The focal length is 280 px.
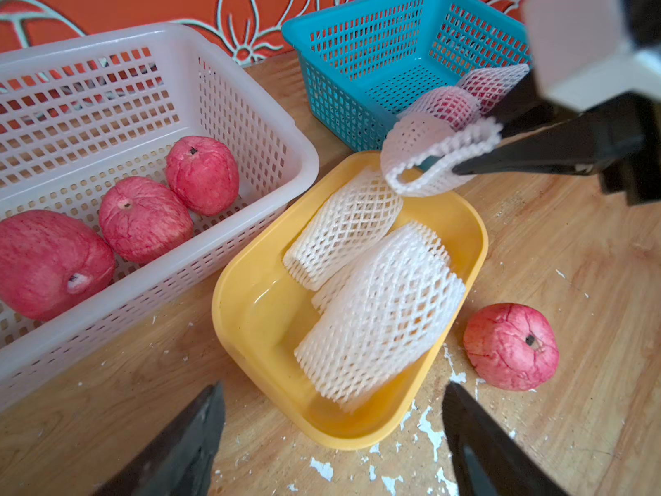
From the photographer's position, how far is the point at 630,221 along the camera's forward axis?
0.389m

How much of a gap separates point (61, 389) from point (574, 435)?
43.6cm

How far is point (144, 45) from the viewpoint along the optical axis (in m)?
0.292

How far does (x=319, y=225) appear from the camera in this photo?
0.861 feet

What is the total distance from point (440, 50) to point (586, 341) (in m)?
0.492

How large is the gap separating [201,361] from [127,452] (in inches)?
2.81

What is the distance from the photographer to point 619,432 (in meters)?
0.257

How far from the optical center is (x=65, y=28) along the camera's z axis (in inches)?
12.85

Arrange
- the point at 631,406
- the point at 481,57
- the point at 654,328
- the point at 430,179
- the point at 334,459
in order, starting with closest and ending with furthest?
the point at 430,179
the point at 334,459
the point at 631,406
the point at 654,328
the point at 481,57

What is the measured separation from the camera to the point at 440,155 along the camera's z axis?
0.186 metres

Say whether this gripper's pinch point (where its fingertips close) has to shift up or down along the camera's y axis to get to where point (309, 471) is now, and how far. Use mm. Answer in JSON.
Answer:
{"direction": "down", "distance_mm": 113}

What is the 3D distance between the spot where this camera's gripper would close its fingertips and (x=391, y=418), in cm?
10.9

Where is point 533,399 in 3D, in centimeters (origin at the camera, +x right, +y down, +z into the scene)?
(19.1, 13.3, 26.3)

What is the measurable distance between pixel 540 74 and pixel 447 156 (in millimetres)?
85

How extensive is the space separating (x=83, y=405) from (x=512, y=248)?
0.451 m

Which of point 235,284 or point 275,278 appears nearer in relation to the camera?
point 235,284

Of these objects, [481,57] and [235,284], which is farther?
[481,57]

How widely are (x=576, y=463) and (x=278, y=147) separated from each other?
37.0 cm

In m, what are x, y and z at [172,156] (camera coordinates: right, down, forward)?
(-0.150, -0.081, 0.263)

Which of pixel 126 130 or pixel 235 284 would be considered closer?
pixel 235 284

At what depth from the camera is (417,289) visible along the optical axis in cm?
19.5

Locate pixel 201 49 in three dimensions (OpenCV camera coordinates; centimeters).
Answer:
(-13.6, -19.7, 28.9)

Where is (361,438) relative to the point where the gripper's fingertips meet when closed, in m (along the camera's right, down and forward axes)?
(0.018, 0.063, 0.079)

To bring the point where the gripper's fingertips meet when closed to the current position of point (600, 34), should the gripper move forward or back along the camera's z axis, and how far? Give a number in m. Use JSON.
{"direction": "back", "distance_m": 0.020}

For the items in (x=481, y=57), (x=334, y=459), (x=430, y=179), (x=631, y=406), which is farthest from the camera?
(x=481, y=57)

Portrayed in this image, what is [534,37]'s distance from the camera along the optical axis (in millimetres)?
93

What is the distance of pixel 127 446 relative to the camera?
21.4cm
